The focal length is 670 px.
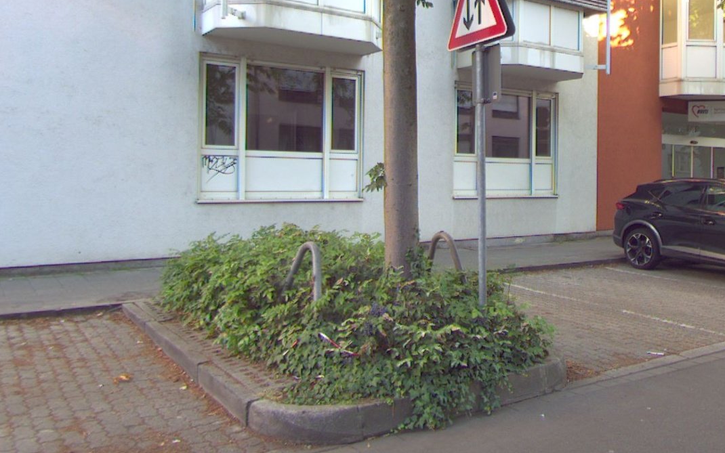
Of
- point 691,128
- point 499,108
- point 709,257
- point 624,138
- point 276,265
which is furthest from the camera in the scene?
point 691,128

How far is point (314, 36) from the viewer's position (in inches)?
402

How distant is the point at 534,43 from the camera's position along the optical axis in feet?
38.4

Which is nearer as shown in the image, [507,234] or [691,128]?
[507,234]

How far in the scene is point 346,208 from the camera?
1136cm

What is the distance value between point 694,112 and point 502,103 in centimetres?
505

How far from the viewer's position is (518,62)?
11918mm

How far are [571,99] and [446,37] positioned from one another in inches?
376

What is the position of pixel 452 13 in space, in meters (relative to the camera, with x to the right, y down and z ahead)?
(0.71, -1.61, 5.10)

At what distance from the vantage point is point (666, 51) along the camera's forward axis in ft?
50.3

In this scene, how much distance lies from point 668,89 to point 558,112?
148 inches

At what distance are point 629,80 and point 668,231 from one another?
6.14m

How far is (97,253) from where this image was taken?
9.57 metres

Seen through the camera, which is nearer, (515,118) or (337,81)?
(337,81)

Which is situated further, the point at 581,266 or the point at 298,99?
the point at 298,99

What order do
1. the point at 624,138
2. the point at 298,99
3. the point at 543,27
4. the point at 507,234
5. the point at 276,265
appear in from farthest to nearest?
the point at 624,138
the point at 298,99
the point at 507,234
the point at 543,27
the point at 276,265

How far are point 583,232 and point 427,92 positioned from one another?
5.11 m

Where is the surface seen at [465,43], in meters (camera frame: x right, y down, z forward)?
(0.79, -1.36, 5.03)

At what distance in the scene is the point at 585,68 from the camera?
46.0 feet

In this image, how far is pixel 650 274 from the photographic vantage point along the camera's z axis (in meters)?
9.85

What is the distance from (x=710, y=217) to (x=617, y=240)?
186 centimetres

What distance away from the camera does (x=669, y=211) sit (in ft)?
33.4

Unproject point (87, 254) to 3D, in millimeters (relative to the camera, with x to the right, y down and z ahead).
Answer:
(-3630, 327, 9525)
